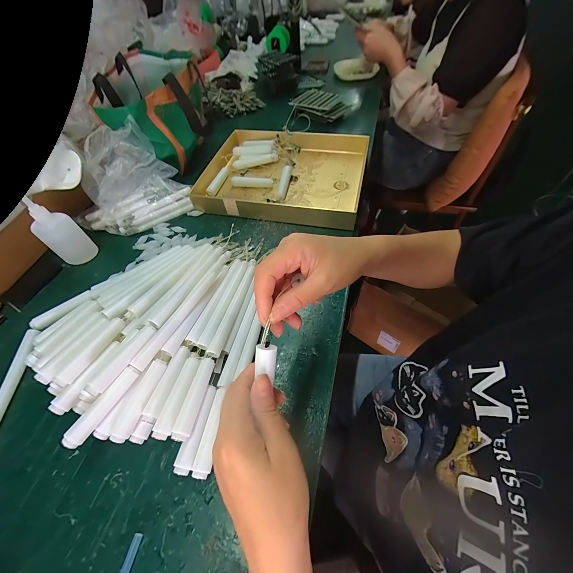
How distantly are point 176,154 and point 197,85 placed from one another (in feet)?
0.51

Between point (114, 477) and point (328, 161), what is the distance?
63.9 cm

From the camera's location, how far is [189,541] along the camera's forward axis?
256 mm

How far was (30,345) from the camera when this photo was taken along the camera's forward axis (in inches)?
14.38

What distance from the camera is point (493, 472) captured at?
192 mm

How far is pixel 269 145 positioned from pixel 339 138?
153mm

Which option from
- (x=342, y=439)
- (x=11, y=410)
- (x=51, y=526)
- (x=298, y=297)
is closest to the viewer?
(x=298, y=297)

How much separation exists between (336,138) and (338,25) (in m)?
0.91

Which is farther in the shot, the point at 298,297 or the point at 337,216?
the point at 337,216

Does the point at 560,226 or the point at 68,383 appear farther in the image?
the point at 68,383

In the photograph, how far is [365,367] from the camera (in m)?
0.56

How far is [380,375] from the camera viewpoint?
1.682ft

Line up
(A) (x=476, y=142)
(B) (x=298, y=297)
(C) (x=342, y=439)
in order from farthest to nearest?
(A) (x=476, y=142) → (C) (x=342, y=439) → (B) (x=298, y=297)

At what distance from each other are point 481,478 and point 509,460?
3.0 cm

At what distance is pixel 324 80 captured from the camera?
0.83m

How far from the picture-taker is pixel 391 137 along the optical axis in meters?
0.95

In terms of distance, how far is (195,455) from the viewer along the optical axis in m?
0.28

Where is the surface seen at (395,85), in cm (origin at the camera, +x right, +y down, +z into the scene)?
(31.3, -57.7, 76.5)

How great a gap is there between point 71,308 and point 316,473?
402 millimetres

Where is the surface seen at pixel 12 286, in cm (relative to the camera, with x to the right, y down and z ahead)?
(-45.1, 0.0, 43.8)

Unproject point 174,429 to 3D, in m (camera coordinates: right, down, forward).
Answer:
(-0.118, 0.150, 0.279)

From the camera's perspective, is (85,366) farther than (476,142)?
No

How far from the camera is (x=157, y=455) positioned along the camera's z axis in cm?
29.9
